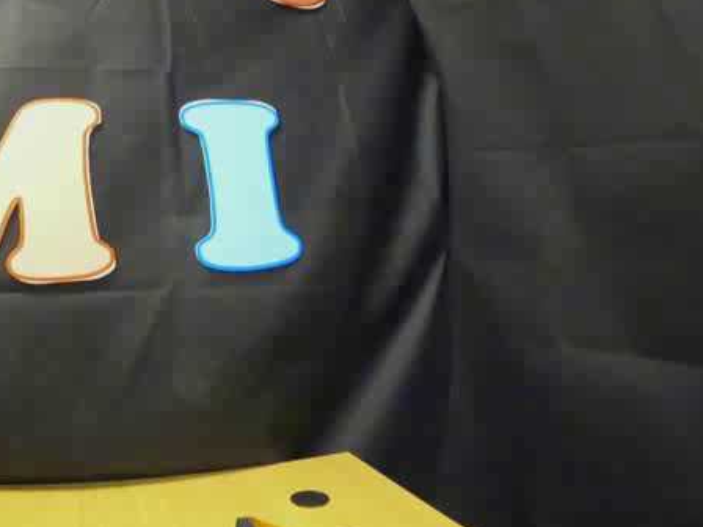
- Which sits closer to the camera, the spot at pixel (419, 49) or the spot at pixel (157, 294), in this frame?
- the spot at pixel (157, 294)
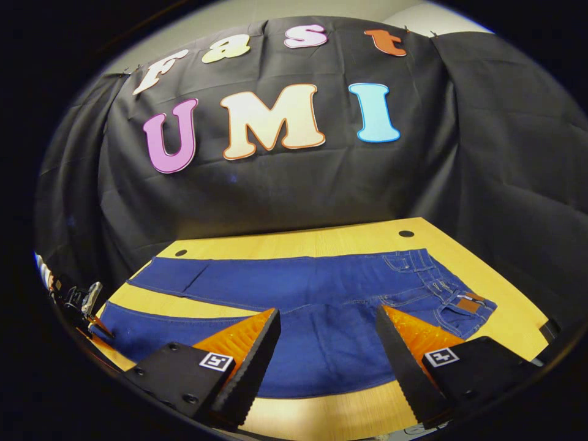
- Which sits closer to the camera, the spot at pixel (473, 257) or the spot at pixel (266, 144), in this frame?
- the spot at pixel (473, 257)
